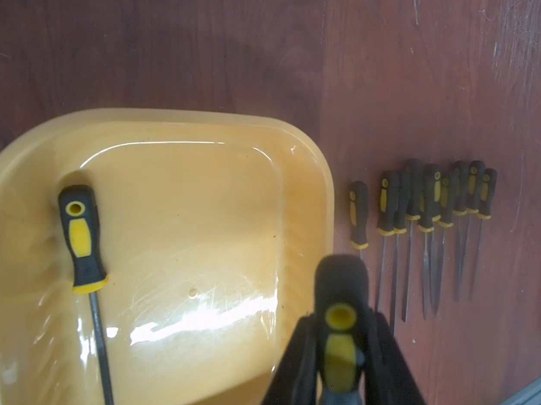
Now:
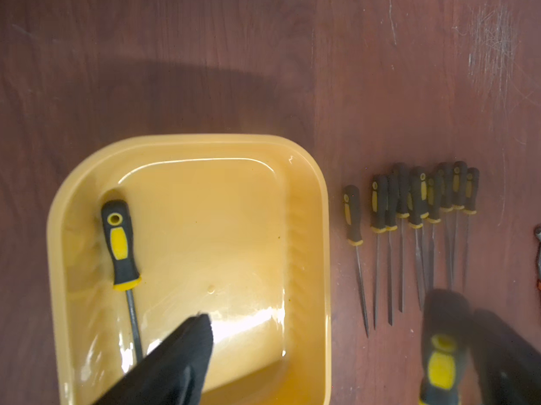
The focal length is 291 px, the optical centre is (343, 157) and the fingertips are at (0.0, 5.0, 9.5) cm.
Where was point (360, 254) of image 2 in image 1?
[364, 258]
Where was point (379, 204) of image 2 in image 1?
[388, 203]
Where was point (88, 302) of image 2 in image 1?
[38, 307]
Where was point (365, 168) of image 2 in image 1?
[375, 163]
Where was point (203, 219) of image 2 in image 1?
[186, 212]
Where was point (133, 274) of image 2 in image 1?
[98, 275]
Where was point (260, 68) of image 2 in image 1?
[261, 39]
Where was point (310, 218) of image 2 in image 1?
[311, 216]
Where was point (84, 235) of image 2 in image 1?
[35, 226]
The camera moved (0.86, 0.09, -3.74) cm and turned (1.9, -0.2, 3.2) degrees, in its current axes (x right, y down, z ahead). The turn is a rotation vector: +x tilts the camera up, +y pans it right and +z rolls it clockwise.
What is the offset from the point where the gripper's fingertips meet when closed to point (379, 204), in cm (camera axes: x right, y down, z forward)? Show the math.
Same point in image 1: (388, 203)
Lens distortion: small
Corrected for the turn = (388, 203) rotated by (-1.9, 0.2, -3.2) degrees = (392, 210)
Parallax in x = 392 - 379 = 13 px
Pixels from centre = 392 - 343 = 49 px
Depth = (focal length * move right - pixels from centre * move ahead) / parallax = (291 * 0.86 - 49 * (-3.74)) / 13 = (250.26 - (-183.26)) / 13 = 433.52 / 13 = 33.3 cm
Right of the camera ≈ 4.1 cm
Down from the camera ≈ 5.0 cm
From the fingertips = (right, down, depth) - fingertips = (4.1, 5.0, 33.3) - (0.0, 5.0, 9.5) = (4.1, 0.0, 23.8) cm
Is that point where the fingertips would close? no
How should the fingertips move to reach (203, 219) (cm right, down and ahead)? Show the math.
Same point in image 1: (186, 212)
Lens distortion: small
Corrected for the turn = (186, 212) rotated by (-1.9, 0.2, -3.2) degrees = (190, 231)
Parallax in x = 190 - 203 = -13 px
Pixels from centre = 190 - 343 = -153 px
Depth = (focal length * move right - pixels from centre * move ahead) / parallax = (291 * 0.86 - (-153) * (-3.74)) / (-13) = (250.26 - 572.22) / (-13) = -321.96 / (-13) = 24.8 cm
Right of the camera ≈ -12.0 cm
Down from the camera ≈ 5.0 cm
From the fingertips = (right, down, depth) - fingertips = (-12.0, 5.0, 24.8) - (0.0, 5.0, 9.5) = (-12.0, 0.0, 15.3) cm
Is that point where the fingertips would close? no
